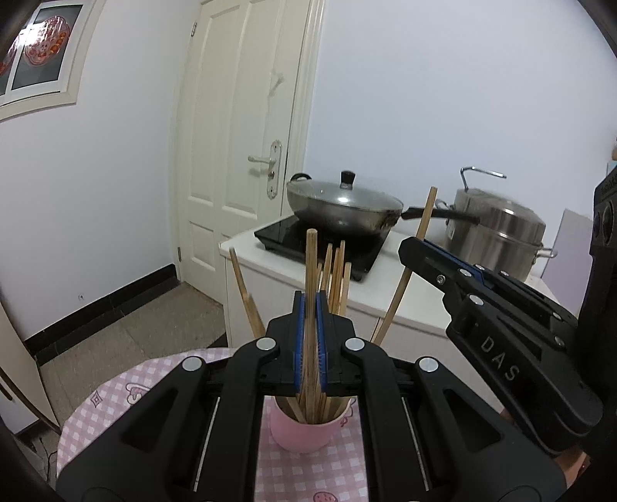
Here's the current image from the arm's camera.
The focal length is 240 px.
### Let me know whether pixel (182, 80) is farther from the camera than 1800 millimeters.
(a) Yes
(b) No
(b) No

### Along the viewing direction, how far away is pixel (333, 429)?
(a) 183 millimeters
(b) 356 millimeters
(a) 183 millimeters

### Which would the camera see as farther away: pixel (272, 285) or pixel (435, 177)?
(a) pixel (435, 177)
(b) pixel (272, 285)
(a) pixel (435, 177)

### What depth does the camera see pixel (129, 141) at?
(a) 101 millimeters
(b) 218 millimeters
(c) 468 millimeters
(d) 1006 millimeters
(d) 1006 millimeters

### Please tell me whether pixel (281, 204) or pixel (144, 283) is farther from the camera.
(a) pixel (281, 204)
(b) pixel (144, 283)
(b) pixel (144, 283)

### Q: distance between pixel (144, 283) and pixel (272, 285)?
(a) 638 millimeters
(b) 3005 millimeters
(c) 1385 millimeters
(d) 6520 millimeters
(c) 1385 millimeters

